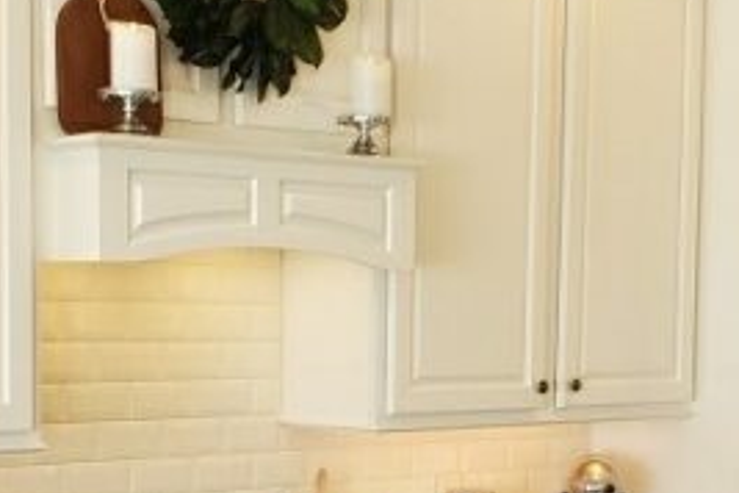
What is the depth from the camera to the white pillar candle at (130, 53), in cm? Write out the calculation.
Opposite edges: (132, 21), (132, 94)
True size across the view ≈ 11.9 cm
Size in the image = 94 − 21 = 73 px
Focal length ≈ 1830 px
Depth = focal length × true size / size in the image = 1830 × 11.9 / 73 = 298.3 cm
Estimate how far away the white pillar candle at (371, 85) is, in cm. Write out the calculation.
Opposite edges: (371, 53), (371, 118)
True size across the view ≈ 11.8 cm
Size in the image = 118 − 53 = 65 px
Depth = focal length × true size / size in the image = 1830 × 11.8 / 65 = 332.2 cm
